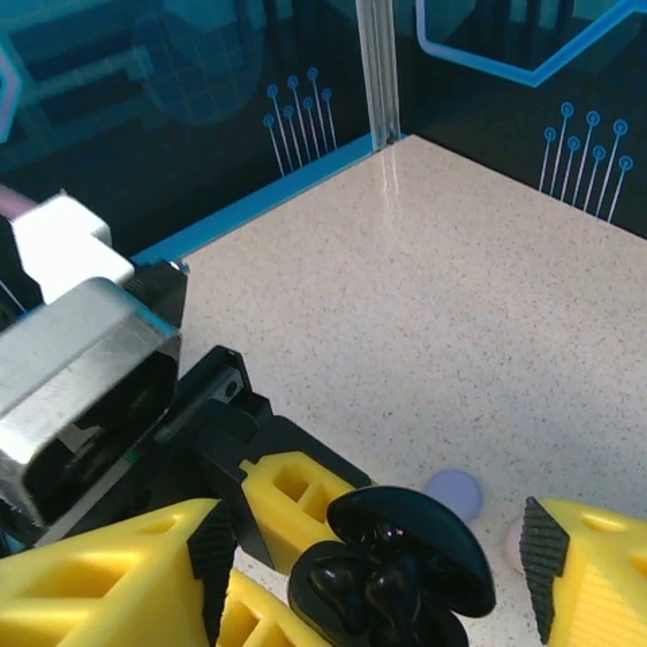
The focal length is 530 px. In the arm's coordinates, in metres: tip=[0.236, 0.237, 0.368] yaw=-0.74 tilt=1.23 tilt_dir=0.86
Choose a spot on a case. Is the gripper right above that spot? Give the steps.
Case: at (394, 580)
Spot straight below the gripper: (393, 600)
Error right in the image ≈ 0.001 m
Error up in the image ≈ 0.005 m
Image right, in the arm's axes = (cos(yaw), sin(yaw)) = (cos(-0.74), sin(-0.74)) = (0.738, -0.674)
Image up, in the arm's axes = (-sin(yaw), cos(yaw)) = (0.674, 0.738)
Move = error right * image right + error up * image up = 0.001 * (0.738, -0.674) + 0.005 * (0.674, 0.738) = (0.004, 0.003) m
Target = tip + move = (0.236, 0.237) + (0.004, 0.003) = (0.240, 0.240) m
Length of the move = sqrt(0.004^2 + 0.003^2) = 0.005 m
Lined up (within 0.02 m)? 0.005 < 0.02, so yes
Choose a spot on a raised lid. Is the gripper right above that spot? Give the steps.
Raised lid: at (414, 533)
Spot straight below the gripper: (393, 600)
Error right in the image ≈ 0.006 m
Error up in the image ≈ 0.015 m
Image right, in the arm's axes = (cos(yaw), sin(yaw)) = (cos(-0.74), sin(-0.74)) = (0.738, -0.674)
Image up, in the arm's axes = (-sin(yaw), cos(yaw)) = (0.674, 0.738)
Move = error right * image right + error up * image up = 0.006 * (0.738, -0.674) + 0.015 * (0.674, 0.738) = (0.015, 0.007) m
Target = tip + move = (0.236, 0.237) + (0.015, 0.007) = (0.251, 0.244) m
Length of the move = sqrt(0.015^2 + 0.007^2) = 0.017 m
Lined up (within 0.02 m)? 0.017 < 0.02, so yes
